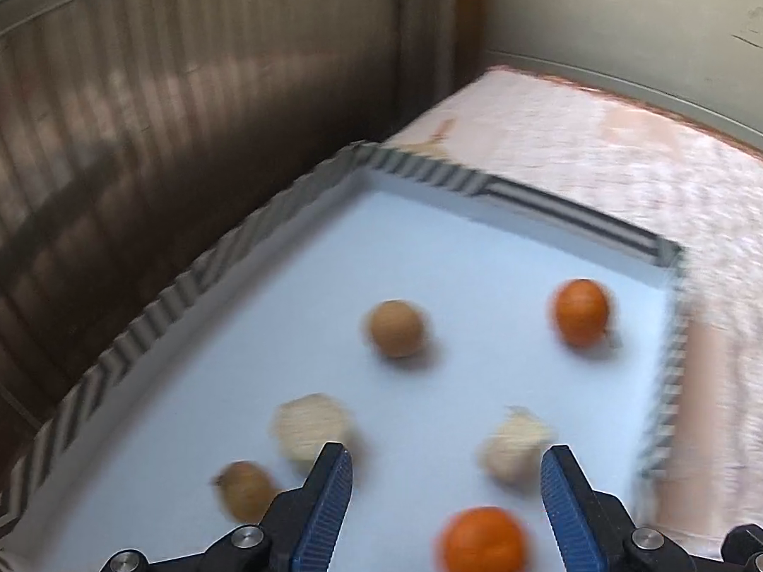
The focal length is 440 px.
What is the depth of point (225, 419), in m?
0.177
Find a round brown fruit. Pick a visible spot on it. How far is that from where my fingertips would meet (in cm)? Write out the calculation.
Where the fingertips would meet: at (442, 465), depth: about 13.1 cm
Round brown fruit: at (395, 329), depth: about 18.7 cm
Ahead = object depth - fingertip depth = 18.7 - 13.1 = 5.6 cm
Right of the fingertips: about -2.0 cm
Down from the fingertips: about -4.5 cm
Distance = sqrt(ahead^2 + right^2 + down^2) = sqrt(5.6^2 + (-2.0)^2 + (-4.5)^2) = 7.5 cm
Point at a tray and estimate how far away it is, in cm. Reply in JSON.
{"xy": [168, 308], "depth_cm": 18.0}
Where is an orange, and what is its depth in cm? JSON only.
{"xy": [484, 549], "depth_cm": 12.6}
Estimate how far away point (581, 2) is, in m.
0.537
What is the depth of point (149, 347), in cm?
17.6
